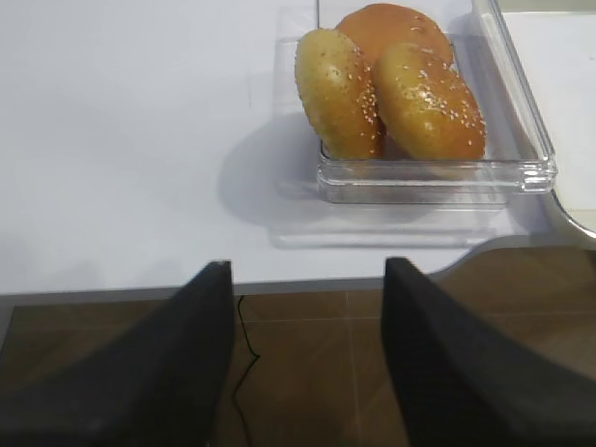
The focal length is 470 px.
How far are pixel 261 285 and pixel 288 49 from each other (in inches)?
8.16

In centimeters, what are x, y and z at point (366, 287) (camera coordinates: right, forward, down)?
(4.3, 29.6, 4.0)

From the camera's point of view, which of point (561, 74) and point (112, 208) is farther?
point (561, 74)

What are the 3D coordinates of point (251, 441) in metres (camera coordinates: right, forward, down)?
(-0.095, 1.008, 0.449)

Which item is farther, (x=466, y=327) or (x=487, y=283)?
(x=487, y=283)

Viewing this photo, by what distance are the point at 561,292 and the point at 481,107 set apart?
3.218 feet

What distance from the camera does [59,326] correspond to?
3.761ft

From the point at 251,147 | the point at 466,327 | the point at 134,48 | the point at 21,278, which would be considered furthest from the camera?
the point at 134,48

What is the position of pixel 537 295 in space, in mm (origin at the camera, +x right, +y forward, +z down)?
(573, 1143, 171)

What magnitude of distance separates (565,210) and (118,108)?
0.32 m

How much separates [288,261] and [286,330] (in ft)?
2.82

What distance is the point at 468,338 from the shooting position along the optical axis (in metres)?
0.08

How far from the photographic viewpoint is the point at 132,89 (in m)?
0.37

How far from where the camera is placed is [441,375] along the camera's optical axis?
7.9 centimetres

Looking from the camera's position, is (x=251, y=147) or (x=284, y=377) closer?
(x=251, y=147)

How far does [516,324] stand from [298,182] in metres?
0.97

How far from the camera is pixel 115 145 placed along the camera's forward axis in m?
0.34

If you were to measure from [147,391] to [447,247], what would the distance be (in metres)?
0.26

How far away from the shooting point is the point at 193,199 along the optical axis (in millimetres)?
313

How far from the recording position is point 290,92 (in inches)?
14.28

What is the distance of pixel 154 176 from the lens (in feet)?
1.06

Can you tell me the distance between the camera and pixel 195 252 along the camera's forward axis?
0.29 metres

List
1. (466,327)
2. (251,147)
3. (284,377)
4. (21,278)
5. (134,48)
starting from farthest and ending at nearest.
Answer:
(284,377) → (134,48) → (251,147) → (21,278) → (466,327)
